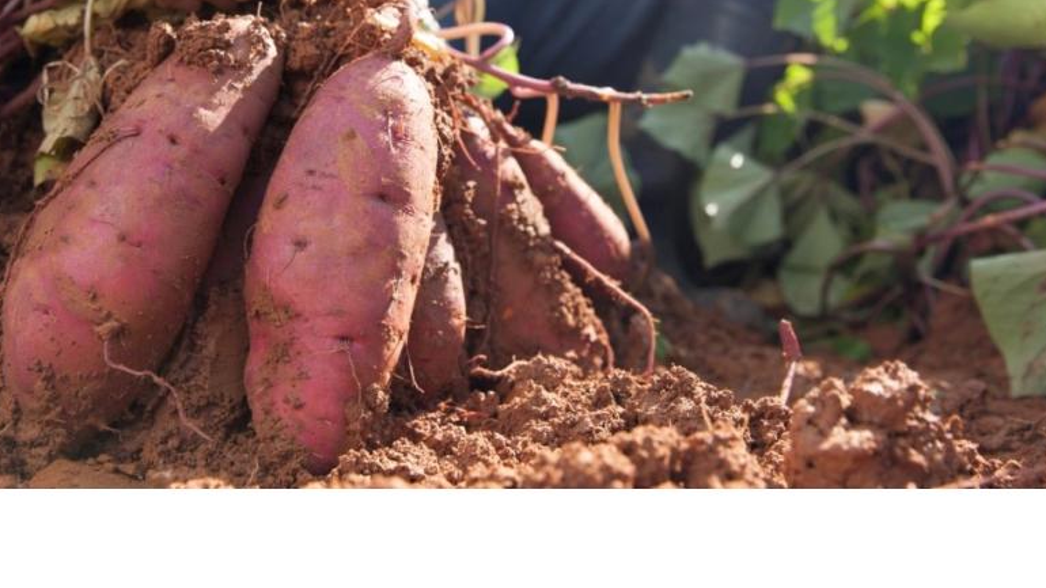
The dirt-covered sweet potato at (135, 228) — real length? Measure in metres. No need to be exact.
Approx. 0.20 m

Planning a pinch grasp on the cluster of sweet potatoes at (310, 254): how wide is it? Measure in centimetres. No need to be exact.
Approx. 27 cm

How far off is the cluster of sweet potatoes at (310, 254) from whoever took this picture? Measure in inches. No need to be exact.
Approx. 30 in

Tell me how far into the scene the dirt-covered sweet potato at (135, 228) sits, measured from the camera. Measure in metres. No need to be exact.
Approx. 0.77 m

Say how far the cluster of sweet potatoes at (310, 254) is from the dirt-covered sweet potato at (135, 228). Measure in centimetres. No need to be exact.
Approx. 8 cm

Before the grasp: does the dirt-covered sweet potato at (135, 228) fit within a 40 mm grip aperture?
No

